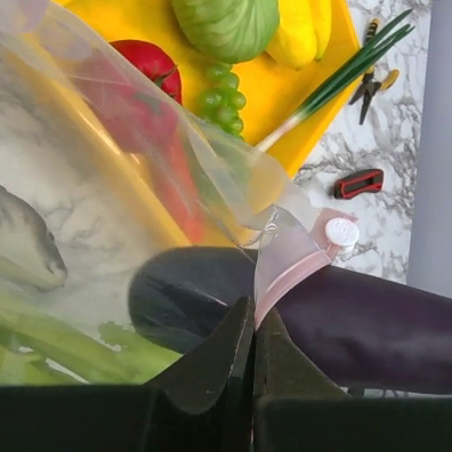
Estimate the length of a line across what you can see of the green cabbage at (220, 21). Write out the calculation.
Real span ≈ 9.0 cm
Edge pixels: (178, 21), (279, 21)
Span in pixels = 279 − 178 = 101 px
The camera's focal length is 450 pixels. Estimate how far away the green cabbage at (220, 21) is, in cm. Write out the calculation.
Distance = focal length × real span / span in pixels = 450 × 9.0 / 101 = 40.1 cm
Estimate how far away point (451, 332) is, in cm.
16.3
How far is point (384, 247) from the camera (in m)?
0.821
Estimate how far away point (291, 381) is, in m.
0.082
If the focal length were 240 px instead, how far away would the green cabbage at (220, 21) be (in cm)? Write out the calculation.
Distance = focal length × real span / span in pixels = 240 × 9.0 / 101 = 21.4 cm
